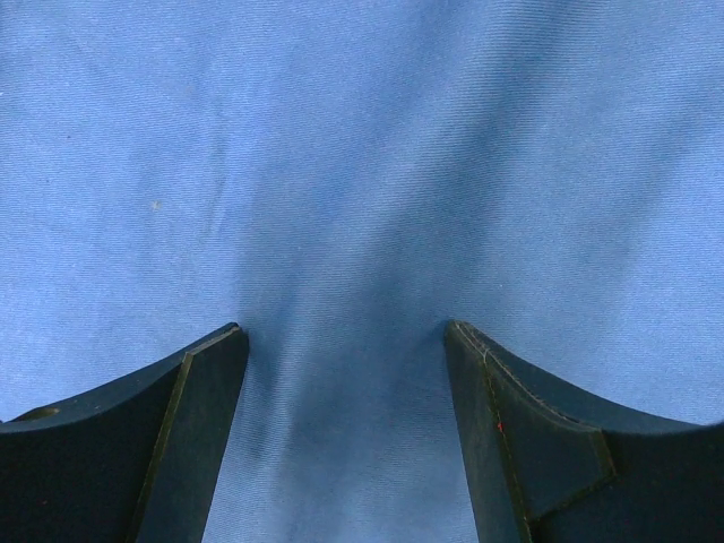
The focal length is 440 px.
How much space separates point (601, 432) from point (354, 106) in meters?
0.112

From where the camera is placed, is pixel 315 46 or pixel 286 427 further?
pixel 286 427

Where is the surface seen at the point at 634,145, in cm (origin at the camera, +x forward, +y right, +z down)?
(13.0, 7.9, -3.9)

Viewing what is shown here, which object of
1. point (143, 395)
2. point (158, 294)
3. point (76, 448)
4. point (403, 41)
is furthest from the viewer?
point (158, 294)

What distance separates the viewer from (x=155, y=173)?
5.72 inches

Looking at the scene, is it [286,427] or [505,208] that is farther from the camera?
[286,427]

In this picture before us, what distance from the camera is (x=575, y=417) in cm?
6.9

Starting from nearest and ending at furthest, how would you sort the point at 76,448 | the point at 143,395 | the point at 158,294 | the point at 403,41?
the point at 76,448 < the point at 143,395 < the point at 403,41 < the point at 158,294

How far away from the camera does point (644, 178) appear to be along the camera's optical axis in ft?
0.430

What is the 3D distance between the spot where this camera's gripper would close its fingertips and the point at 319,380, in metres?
0.019

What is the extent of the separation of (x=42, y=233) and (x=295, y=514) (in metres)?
0.135

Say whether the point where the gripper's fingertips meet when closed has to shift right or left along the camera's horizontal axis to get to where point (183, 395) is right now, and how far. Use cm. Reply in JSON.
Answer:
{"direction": "left", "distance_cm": 3.3}

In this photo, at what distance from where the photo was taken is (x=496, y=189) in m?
0.135

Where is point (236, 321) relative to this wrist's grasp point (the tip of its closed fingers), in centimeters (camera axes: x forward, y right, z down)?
(0.2, -3.7, -0.3)

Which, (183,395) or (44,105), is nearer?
(183,395)

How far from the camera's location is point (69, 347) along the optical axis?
0.160 m

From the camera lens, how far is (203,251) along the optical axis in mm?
148

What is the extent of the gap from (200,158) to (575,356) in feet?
0.450

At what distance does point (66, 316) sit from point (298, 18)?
0.425ft

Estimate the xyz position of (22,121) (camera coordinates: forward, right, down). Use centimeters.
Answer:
(14.7, -11.5, -5.2)

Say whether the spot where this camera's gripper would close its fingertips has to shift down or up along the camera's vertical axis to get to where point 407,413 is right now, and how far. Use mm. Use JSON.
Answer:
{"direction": "down", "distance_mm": 28}

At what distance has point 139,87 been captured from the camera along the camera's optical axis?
141 millimetres

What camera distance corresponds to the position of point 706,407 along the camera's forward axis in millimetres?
142

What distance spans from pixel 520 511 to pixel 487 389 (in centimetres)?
2.7

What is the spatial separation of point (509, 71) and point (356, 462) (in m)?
0.136

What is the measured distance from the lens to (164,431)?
0.290 feet

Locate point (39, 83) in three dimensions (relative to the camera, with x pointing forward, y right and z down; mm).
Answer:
(144, -107, -64)
